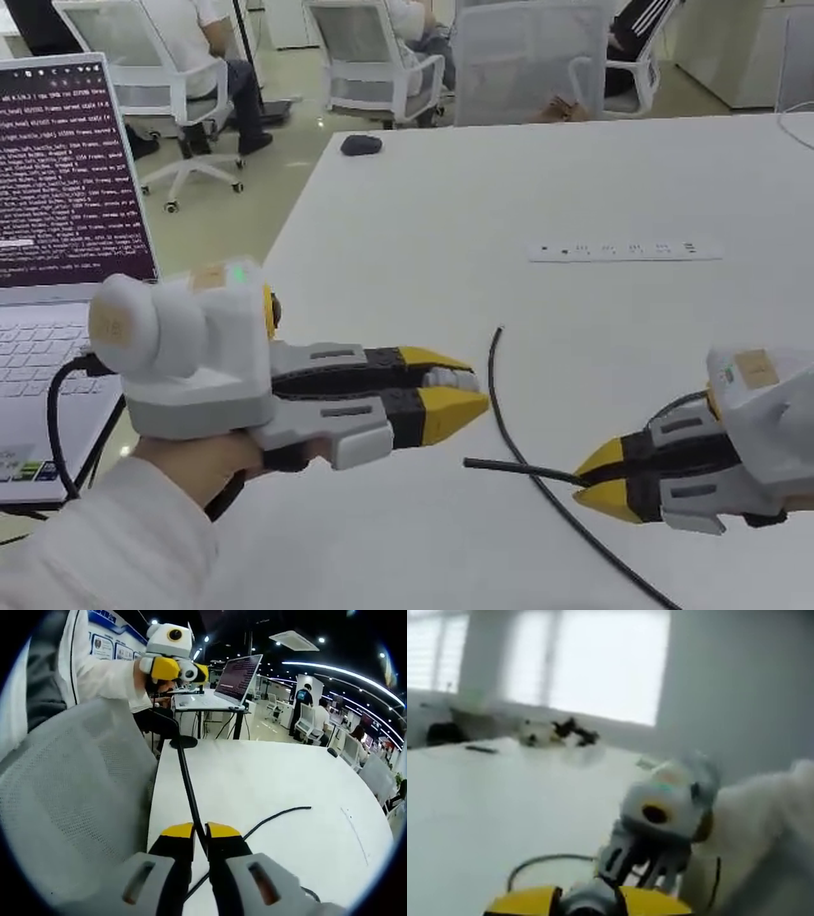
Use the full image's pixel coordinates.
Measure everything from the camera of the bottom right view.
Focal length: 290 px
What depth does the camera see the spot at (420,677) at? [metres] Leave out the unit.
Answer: 2.876
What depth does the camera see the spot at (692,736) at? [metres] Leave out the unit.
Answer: 2.274
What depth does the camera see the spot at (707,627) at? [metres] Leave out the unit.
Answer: 2.091
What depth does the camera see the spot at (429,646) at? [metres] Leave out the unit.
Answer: 2.782
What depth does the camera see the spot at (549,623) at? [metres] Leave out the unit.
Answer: 2.410
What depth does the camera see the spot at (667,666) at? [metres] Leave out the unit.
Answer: 2.231
